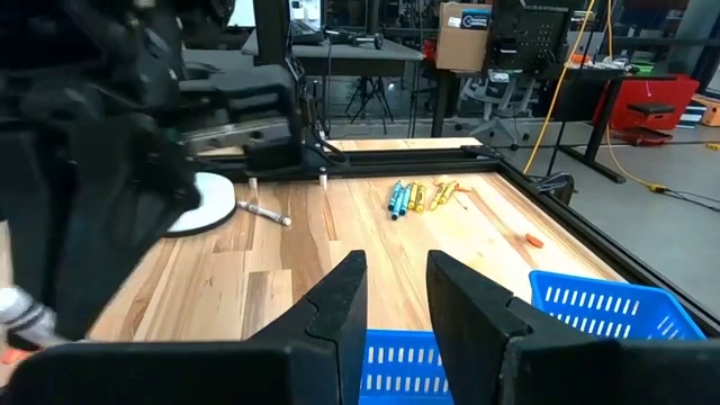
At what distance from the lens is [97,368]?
34mm

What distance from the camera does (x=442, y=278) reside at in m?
0.088

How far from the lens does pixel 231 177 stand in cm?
55.8

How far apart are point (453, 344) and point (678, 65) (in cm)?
501.9

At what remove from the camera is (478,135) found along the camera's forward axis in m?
3.350

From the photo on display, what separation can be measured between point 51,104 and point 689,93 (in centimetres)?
443.3

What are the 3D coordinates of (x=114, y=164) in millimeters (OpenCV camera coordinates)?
(-98, -14, 140)

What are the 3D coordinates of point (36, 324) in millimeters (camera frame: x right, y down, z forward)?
(-105, 39, 114)

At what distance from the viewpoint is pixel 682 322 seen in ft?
0.901

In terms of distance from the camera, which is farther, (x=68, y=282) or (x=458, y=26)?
(x=458, y=26)

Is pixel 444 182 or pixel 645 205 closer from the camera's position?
pixel 444 182

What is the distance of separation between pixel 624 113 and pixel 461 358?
411.8cm

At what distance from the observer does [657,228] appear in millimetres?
2119

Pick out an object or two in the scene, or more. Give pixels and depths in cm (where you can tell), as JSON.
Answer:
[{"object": "blue basket", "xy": [411, 366], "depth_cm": 25.9}, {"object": "wooden table", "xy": [336, 253]}]

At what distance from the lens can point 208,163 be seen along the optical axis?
57.0 cm

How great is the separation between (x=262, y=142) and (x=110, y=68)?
0.228 ft

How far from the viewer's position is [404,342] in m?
0.253

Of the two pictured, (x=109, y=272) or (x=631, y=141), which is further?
(x=631, y=141)
